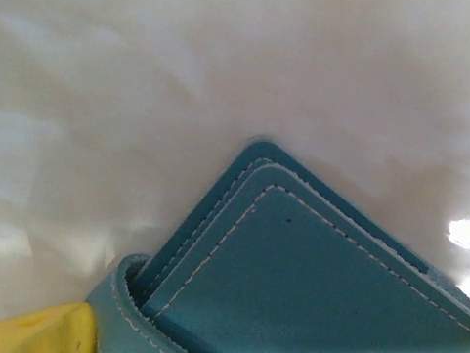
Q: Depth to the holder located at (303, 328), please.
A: Roughly 81 millimetres
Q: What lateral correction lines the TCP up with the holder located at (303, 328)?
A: Right: 3 millimetres
